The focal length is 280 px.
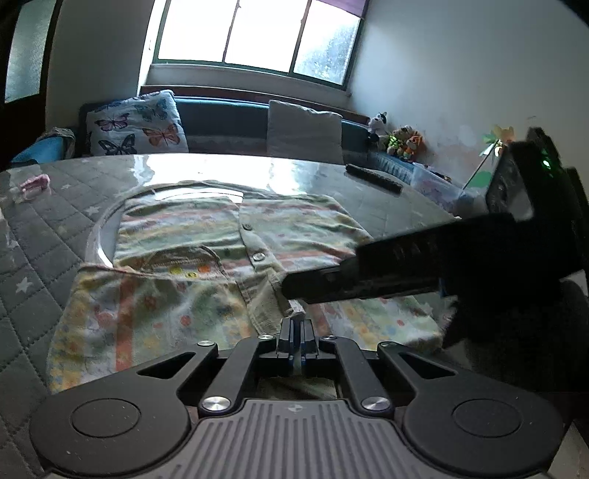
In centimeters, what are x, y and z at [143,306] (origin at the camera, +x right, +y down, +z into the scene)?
(-11.9, 3.7, 18.5)

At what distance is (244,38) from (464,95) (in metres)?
2.045

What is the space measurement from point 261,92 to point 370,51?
1246mm

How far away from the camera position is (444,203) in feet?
4.889

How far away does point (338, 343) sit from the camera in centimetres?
10.0

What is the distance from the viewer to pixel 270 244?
333mm

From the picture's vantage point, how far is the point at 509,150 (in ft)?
0.397

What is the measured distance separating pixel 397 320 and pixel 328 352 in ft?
0.566

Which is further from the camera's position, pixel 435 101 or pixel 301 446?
pixel 435 101

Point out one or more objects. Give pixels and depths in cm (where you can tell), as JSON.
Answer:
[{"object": "quilted star-patterned cover", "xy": [40, 235]}, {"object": "bright window", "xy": [257, 33]}, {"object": "butterfly-print cushion", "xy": [136, 125], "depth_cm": 125.7}, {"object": "plain pale cushion", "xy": [303, 131], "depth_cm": 183.5}, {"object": "long dark sofa", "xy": [228, 118], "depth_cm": 168.5}]

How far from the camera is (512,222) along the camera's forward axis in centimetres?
9.6

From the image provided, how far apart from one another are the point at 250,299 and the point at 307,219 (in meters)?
0.203

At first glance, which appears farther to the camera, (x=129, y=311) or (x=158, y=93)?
(x=158, y=93)

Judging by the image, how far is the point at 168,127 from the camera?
138.4 centimetres

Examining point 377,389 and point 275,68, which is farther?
point 275,68

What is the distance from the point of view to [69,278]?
0.655ft

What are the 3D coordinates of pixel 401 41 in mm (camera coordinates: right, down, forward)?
(964, -2014, 1798)

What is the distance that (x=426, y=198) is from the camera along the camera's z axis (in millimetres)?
709
